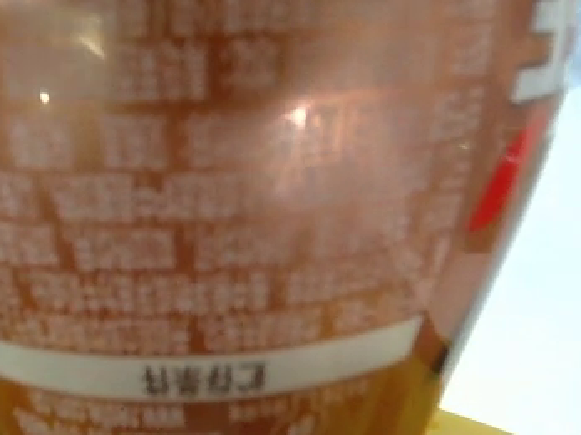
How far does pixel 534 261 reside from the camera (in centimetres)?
38.8

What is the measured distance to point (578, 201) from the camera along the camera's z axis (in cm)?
40.2

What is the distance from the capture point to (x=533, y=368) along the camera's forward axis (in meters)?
0.376

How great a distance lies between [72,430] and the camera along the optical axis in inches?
2.02

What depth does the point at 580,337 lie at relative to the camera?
386 millimetres

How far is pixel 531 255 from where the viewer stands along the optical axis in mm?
388

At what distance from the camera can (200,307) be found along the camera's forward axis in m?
0.047

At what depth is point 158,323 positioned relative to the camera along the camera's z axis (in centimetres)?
4.7

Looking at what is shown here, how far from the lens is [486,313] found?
375 millimetres
